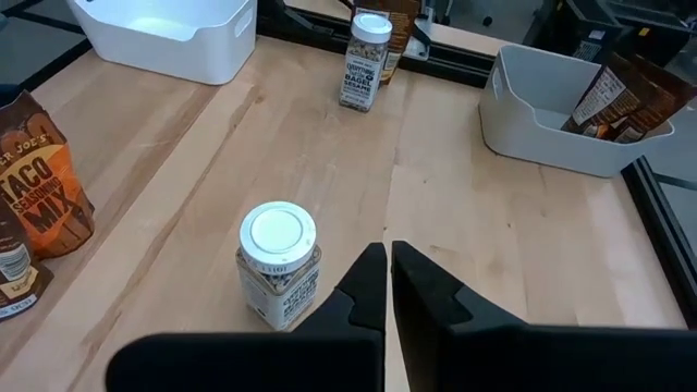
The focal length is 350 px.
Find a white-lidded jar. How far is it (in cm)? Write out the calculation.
Pixel: (279, 254)
Edge pixels: (237, 265), (318, 265)
Span in the image = 318 − 237 = 81 px
True span ≈ 5.0 cm
Distance from the camera = focal length × true span ÷ span in the image = 350 × 5.0 ÷ 81 = 21.6 cm
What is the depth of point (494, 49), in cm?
61.3
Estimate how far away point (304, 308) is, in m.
0.27
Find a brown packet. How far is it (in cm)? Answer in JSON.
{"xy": [41, 194], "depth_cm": 24.7}
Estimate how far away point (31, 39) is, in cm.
44.7
